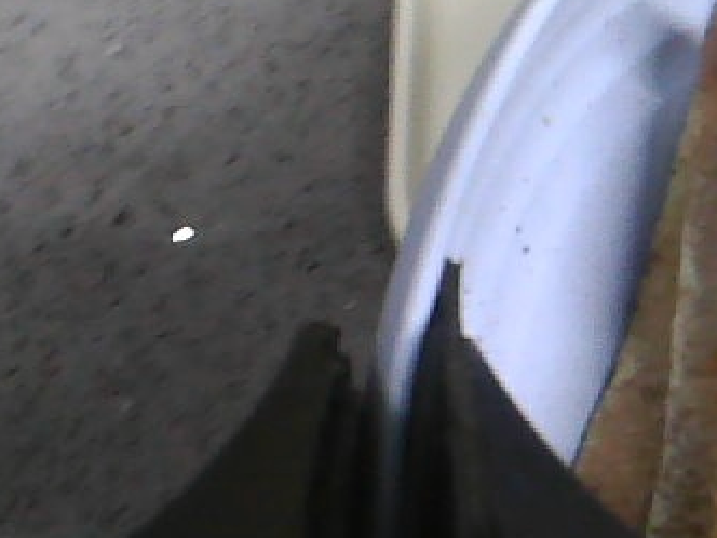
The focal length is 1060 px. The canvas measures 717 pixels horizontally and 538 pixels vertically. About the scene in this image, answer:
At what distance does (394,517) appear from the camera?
0.369ft

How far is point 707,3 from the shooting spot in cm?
19.5

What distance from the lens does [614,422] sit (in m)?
0.181

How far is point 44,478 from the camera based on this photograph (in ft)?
0.818

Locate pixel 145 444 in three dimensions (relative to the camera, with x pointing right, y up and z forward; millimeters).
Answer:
(-50, -41, 259)

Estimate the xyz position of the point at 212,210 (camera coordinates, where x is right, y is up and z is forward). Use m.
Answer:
(-0.038, 0.015, 0.277)

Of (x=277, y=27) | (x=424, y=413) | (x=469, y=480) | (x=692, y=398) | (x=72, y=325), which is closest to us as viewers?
(x=469, y=480)

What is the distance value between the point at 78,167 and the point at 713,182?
0.159 metres

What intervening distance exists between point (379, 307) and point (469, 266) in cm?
12.2

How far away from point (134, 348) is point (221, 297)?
25mm

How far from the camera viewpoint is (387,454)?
0.115 meters

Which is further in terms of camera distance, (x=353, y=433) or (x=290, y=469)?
(x=353, y=433)

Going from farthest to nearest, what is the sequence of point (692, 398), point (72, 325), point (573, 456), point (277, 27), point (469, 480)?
1. point (277, 27)
2. point (72, 325)
3. point (573, 456)
4. point (692, 398)
5. point (469, 480)

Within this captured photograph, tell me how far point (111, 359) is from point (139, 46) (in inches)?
3.23

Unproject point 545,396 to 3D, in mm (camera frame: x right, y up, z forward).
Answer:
(32, -21, 180)

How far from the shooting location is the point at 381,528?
113 mm

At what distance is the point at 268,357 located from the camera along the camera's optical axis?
27.5cm

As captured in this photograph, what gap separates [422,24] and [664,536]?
19.0 centimetres

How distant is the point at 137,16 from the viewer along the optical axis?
0.280 meters

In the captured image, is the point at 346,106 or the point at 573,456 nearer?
the point at 573,456

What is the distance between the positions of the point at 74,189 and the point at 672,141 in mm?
146

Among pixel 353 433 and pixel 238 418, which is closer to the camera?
pixel 353 433

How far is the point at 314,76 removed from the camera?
0.971ft
